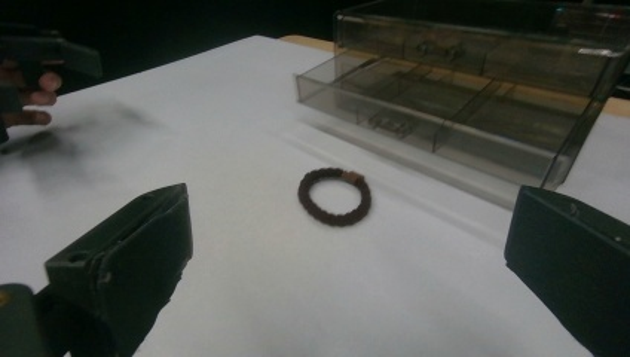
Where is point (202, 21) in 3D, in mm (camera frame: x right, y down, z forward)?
(-228, -320, 656)

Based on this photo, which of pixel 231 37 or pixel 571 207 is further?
pixel 231 37

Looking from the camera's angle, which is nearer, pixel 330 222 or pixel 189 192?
pixel 330 222

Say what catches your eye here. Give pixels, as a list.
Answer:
- ring [335,198]

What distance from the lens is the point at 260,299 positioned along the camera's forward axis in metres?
0.20

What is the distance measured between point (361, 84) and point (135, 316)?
1.040ft

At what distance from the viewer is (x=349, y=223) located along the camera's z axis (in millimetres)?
236

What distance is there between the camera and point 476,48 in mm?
249

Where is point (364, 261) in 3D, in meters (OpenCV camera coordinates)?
(0.033, 0.055, 0.213)

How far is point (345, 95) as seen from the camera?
0.903 feet

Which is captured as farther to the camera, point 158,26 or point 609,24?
point 158,26

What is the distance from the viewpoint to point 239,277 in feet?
0.69

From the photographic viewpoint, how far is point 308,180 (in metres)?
0.27

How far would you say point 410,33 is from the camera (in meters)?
0.28

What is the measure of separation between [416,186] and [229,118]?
23.4cm

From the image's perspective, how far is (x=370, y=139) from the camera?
1.076 ft

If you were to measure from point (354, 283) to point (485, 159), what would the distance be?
11.9cm

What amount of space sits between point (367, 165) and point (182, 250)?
227mm
